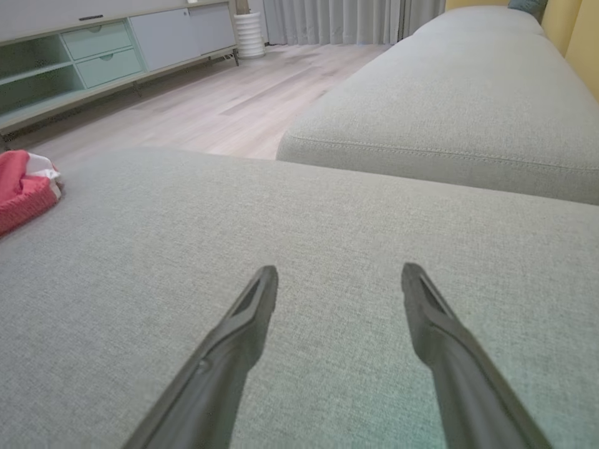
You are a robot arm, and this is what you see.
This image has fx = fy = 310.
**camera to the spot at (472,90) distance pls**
52.1 centimetres

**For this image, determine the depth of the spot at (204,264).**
22.7 centimetres

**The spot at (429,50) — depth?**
84.8 centimetres

